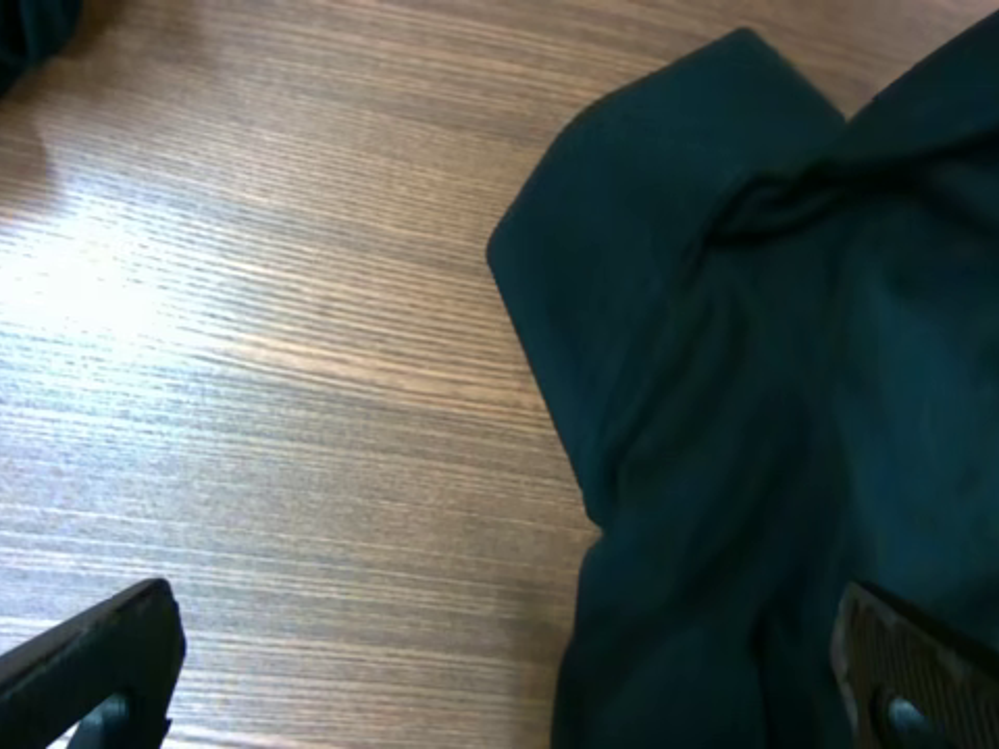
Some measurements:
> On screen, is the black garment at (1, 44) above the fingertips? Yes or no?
Yes.
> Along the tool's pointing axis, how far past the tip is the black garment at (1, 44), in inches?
6.2 inches.
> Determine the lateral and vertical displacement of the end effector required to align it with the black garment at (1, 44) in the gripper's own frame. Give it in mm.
Left: 157 millimetres, up: 74 millimetres.
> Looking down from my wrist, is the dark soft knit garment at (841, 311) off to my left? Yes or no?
No.
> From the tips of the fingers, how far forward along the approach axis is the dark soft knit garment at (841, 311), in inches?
6.9 inches.
